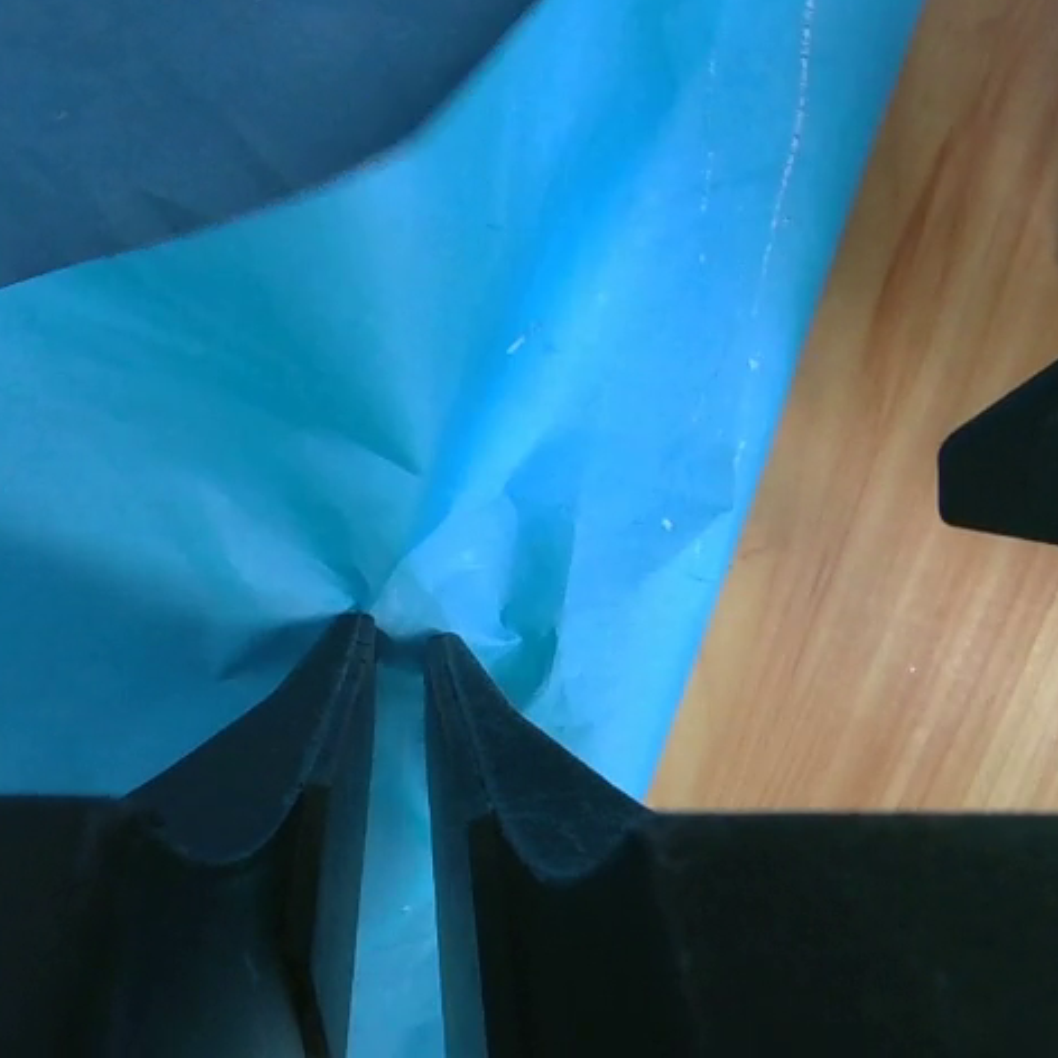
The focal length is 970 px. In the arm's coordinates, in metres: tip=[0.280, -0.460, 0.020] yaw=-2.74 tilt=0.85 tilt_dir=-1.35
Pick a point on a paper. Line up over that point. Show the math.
Paper: pixel (101, 498)
Spot straight below the gripper: (391, 650)
Gap right in the picture ~ -0.042 m
Gap up in the picture ~ 0.022 m
Picture right, in the arm's axes = (cos(yaw), sin(yaw)) = (cos(-2.74), sin(-2.74)) = (-0.920, -0.391)
Picture up, in the arm's axes = (-sin(yaw), cos(yaw)) = (0.391, -0.920)
Move = gap right * picture right + gap up * picture up = -0.042 * (-0.920, -0.391) + 0.022 * (0.391, -0.920) = (0.047, -0.004) m
New position = tip + move = (0.280, -0.460) + (0.047, -0.004) = (0.327, -0.464) m
Length of the move = sqrt(0.047**2 + (-0.004)**2) = 0.047 m
Lined up already (within 0.02 m)? 0.047 >= 0.02, so no
